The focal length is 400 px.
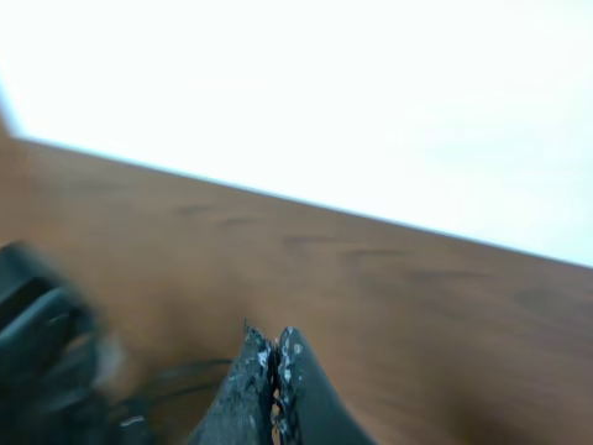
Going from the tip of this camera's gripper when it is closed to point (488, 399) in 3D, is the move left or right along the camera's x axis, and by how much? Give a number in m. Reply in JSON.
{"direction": "right", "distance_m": 0.218}

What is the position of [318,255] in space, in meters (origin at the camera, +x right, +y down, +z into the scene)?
(0.031, 0.050, 0.618)

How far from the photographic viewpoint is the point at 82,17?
2.050 feet

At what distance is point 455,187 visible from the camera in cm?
58.8

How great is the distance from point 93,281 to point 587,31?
678 mm

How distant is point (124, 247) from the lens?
626 millimetres

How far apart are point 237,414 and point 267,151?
62.0 centimetres

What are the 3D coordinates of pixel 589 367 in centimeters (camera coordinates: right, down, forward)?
(33.5, 16.7, 48.7)

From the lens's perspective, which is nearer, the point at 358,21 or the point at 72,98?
the point at 358,21

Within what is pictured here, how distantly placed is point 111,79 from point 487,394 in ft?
2.40

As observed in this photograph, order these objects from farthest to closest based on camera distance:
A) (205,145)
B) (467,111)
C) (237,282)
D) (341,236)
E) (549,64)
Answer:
1. (205,145)
2. (341,236)
3. (237,282)
4. (467,111)
5. (549,64)

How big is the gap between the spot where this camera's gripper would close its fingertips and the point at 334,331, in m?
0.44

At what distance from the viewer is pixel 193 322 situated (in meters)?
0.53

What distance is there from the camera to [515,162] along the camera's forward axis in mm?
538

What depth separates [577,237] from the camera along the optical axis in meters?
0.57

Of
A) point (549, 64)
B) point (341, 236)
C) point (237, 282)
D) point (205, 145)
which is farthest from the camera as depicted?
point (205, 145)

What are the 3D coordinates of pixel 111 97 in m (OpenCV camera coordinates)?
(-0.339, -0.230, 0.706)

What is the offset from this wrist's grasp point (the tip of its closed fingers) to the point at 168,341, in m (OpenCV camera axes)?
(-0.156, 0.118, 0.407)

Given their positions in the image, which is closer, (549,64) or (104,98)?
(549,64)

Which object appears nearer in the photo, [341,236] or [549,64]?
[549,64]

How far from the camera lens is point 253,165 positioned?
689 mm

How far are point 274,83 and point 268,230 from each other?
0.23m

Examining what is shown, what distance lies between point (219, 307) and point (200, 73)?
35.9 centimetres

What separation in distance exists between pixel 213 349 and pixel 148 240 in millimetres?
237

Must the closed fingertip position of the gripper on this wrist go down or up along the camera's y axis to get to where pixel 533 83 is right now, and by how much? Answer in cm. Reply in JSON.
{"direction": "up", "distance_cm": 19.3}

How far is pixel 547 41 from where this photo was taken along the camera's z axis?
44.9cm

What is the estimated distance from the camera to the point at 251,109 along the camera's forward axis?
2.044 ft
